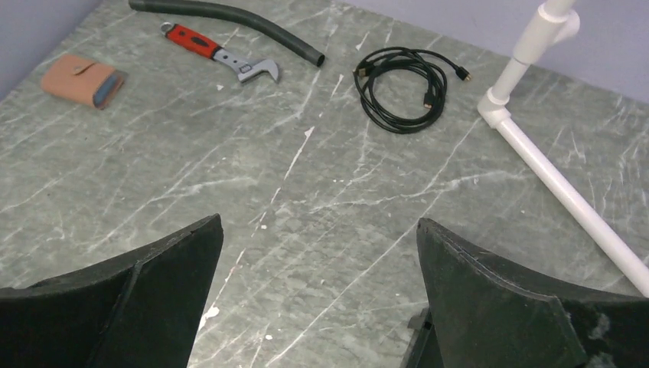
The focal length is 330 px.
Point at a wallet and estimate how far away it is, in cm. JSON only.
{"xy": [79, 80], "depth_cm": 53.2}
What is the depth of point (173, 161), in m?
0.508
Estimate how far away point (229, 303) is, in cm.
42.9
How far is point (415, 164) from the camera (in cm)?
50.1
